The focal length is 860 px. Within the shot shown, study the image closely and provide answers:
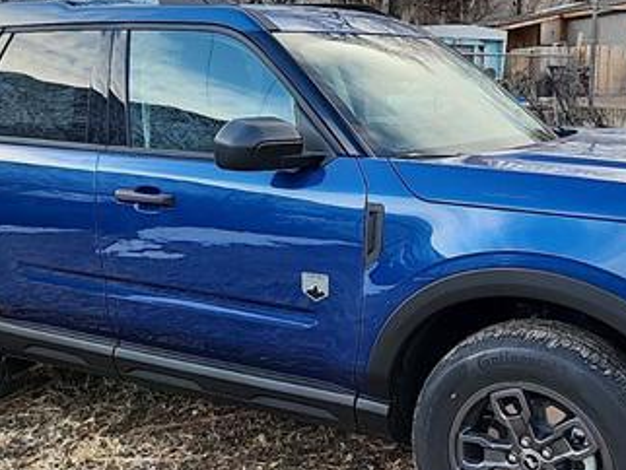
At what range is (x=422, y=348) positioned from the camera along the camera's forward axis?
8.98 feet

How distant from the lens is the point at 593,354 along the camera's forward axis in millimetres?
2320

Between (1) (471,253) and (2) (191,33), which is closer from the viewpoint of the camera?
(1) (471,253)

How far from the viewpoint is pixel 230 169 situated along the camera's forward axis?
276 cm

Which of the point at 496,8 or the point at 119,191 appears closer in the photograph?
the point at 119,191

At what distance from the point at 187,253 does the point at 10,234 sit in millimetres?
951

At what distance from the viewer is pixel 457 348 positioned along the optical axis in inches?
101

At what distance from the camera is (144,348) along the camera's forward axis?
10.9ft

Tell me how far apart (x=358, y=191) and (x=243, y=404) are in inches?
36.5

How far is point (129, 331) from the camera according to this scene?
3.34 m

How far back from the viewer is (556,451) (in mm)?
2417

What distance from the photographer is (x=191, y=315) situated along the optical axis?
10.2ft

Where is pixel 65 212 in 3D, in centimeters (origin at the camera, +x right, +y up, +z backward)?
(-93, 9, -340)

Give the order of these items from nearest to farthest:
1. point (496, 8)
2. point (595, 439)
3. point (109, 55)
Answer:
1. point (595, 439)
2. point (109, 55)
3. point (496, 8)

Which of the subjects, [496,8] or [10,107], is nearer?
[10,107]

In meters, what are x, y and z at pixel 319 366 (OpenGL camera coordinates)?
(0.03, -0.43, -2.85)

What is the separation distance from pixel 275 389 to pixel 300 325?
266 mm

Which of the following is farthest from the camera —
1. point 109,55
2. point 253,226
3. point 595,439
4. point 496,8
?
point 496,8

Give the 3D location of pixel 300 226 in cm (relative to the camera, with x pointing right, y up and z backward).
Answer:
(-4, 3, -276)

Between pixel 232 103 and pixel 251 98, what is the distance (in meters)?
0.09

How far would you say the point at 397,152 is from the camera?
2777 millimetres

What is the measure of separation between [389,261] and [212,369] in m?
0.87

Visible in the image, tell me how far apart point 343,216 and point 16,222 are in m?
1.55
